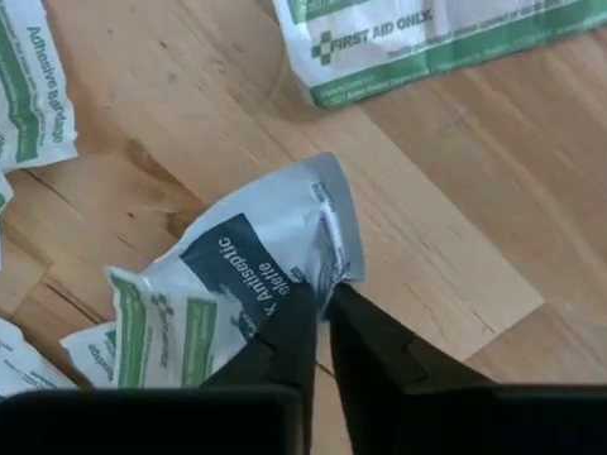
Seen from the camera, the spot at pixel <449, 149> lies at a depth of 0.095 m.
A straight line from the spot at pixel <125, 271> to the spot at pixel <449, 149> would be 0.086 m long.
From the viewpoint of this photo, the spot at pixel <348, 331> is 0.080 m away.
The camera is separated from the spot at pixel <125, 271> by 0.106 m.
Comparing how far the spot at pixel <141, 333> and the spot at pixel <586, 68> are from the camera, the farther is the spot at pixel <141, 333>.
